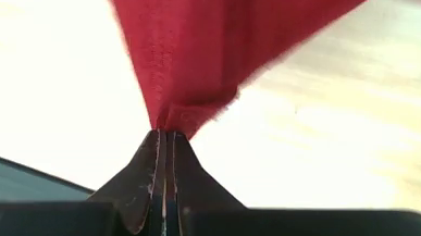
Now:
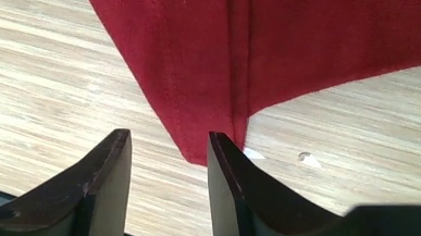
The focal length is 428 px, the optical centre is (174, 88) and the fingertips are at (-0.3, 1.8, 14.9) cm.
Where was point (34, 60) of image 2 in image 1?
[31, 11]
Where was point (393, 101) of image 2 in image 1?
[385, 50]
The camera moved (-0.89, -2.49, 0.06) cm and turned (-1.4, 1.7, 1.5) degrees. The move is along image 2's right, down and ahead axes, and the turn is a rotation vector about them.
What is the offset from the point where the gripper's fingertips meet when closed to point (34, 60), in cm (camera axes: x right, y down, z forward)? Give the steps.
In image 1: (31, 11)
Lens distortion: small
With the camera's turn undone = (31, 11) rotated by (1.4, -1.7, -1.5) degrees = (14, 3)
Parallax in y = 3 - 60 = -57 px
Pixels from centre = 3 - 88 = -85 px
Depth = (focal length × move down - pixels from centre × move ahead) / parallax = (428 × (-2.49) - (-85) × 0.06) / (-57) = (-1065.72 - (-5.1)) / (-57) = -1060.62 / (-57) = 18.6 cm
Right of the camera = (x - centre x) × depth / focal length = (34 - 174) × 18.6 / 428 = -6.1 cm
Down from the camera = (y - centre y) × depth / focal length = (60 - 88) × 18.6 / 428 = -1.2 cm
Offset = (right, down, depth) - fingertips = (-6.1, -1.2, 18.6) - (-0.3, 1.8, 14.9) = (-5.8, -3.0, 3.7) cm
Between the fingers? no
